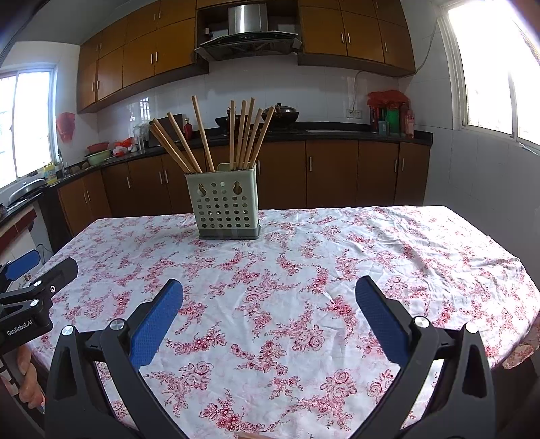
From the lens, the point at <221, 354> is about 0.192 m away.
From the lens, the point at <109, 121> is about 1.804 m away.
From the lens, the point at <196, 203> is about 0.392 m away.
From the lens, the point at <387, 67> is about 1.313 m away.
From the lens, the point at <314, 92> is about 1.735 m away.
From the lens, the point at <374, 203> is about 1.612 m away.
